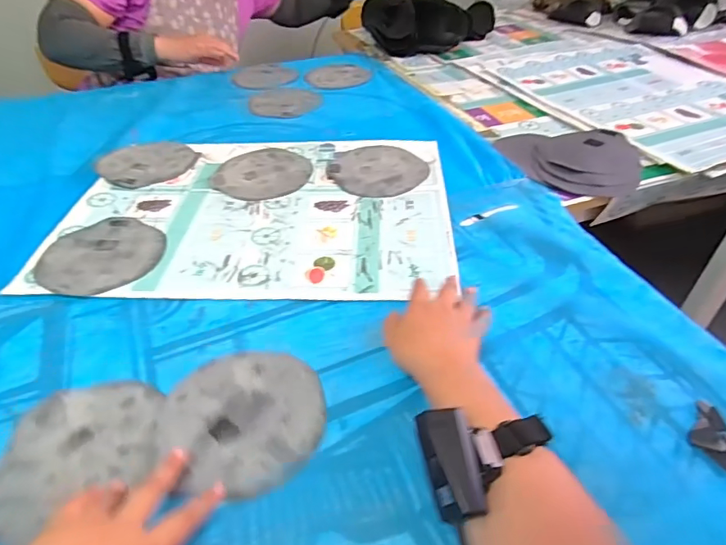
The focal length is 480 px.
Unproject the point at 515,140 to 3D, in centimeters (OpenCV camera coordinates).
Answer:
(27.4, -23.6, 86.2)

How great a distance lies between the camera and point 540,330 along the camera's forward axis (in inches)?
19.86

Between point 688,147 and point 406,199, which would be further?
point 688,147

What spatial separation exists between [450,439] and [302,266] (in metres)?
0.323

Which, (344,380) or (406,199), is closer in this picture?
(344,380)

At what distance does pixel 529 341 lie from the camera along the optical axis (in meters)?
0.493

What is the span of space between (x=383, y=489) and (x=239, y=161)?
61.8cm

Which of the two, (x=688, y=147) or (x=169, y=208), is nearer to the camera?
(x=169, y=208)

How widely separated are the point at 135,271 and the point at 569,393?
1.667 feet

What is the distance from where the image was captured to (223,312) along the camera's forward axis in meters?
0.539

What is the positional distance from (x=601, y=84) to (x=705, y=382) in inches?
33.04

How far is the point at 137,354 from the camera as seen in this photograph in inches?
19.46

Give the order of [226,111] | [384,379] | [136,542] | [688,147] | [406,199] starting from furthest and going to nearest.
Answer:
1. [226,111]
2. [688,147]
3. [406,199]
4. [384,379]
5. [136,542]

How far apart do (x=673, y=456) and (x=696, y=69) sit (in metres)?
1.123

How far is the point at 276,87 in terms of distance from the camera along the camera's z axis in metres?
1.108

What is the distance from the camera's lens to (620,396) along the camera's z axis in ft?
1.430

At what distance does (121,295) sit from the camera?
558 mm

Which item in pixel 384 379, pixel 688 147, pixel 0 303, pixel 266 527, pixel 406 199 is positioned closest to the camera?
pixel 266 527

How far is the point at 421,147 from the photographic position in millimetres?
826

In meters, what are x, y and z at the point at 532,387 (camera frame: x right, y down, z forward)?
(0.159, 0.108, 0.448)

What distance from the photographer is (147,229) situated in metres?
0.662

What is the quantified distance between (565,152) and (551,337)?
44.2cm

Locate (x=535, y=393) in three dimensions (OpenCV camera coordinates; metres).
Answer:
(0.160, 0.113, 0.442)
